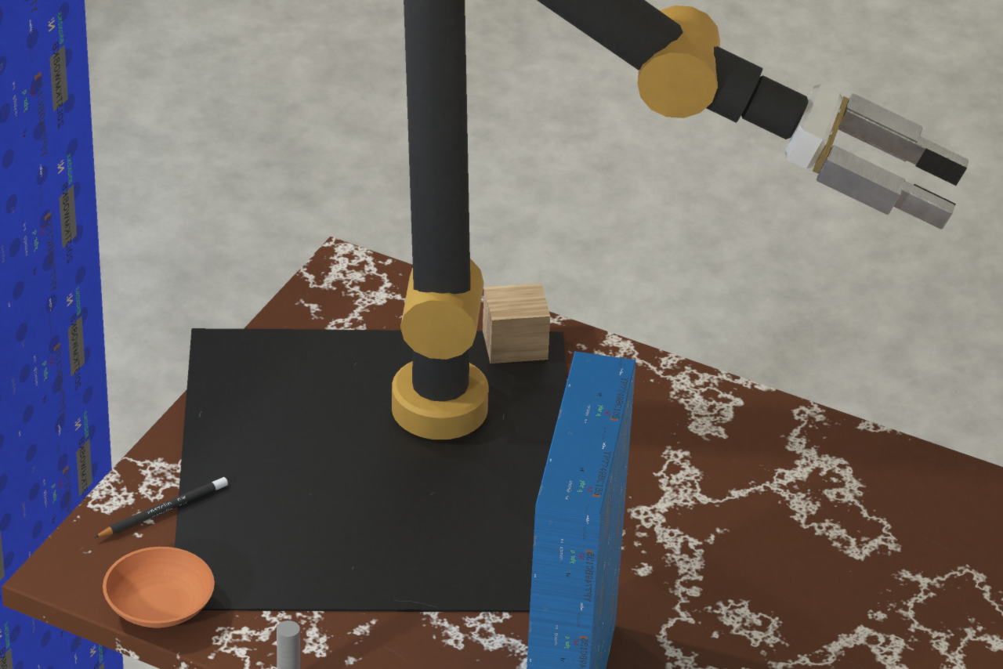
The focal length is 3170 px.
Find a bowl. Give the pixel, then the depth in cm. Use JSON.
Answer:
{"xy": [158, 586], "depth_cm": 284.9}

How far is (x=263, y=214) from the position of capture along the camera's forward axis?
479.0cm

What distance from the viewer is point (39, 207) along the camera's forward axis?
3315 mm

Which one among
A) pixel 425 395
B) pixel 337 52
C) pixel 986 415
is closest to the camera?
pixel 425 395

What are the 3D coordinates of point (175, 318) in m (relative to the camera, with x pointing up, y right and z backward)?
(0.023, -0.472, -4.588)

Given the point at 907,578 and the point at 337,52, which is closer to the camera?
the point at 907,578

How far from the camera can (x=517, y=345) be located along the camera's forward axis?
3.107m

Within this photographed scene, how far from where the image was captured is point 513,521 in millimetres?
2939

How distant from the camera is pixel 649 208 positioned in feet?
15.858

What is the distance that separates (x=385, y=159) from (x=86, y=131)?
1.577 meters

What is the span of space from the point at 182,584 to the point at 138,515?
0.099 meters

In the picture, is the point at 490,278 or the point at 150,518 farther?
the point at 490,278

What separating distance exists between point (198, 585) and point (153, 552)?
0.172 feet

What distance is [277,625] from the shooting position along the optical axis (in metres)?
2.723

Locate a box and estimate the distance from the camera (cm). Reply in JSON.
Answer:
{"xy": [581, 518], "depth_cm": 250.1}

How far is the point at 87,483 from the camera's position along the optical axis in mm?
3621

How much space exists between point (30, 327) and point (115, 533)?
0.534 m

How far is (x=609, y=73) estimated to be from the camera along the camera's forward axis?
16.780 feet

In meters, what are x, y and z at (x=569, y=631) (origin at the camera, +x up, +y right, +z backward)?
(-0.242, 0.055, -2.579)
